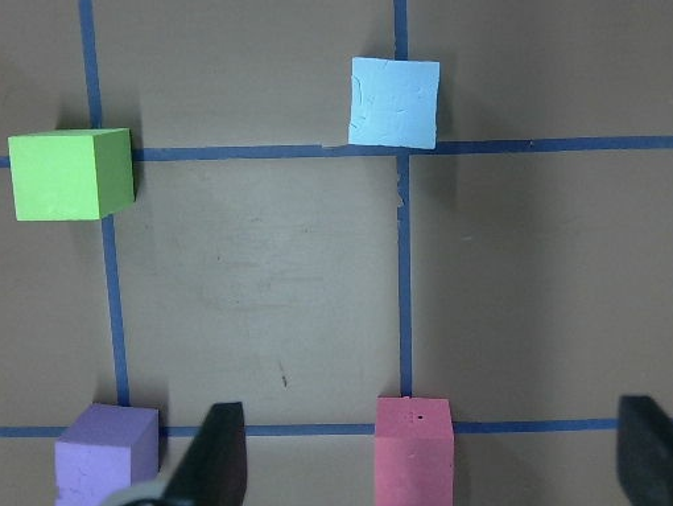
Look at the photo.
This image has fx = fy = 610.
Input: Please report the left/right offset of the block seen at 73,176 from the gripper. In mm, please.
Output: 230 mm to the left.
Input: Looking at this photo, what's the depth of the block seen at 73,176, in mm?
Output: About 430 mm.
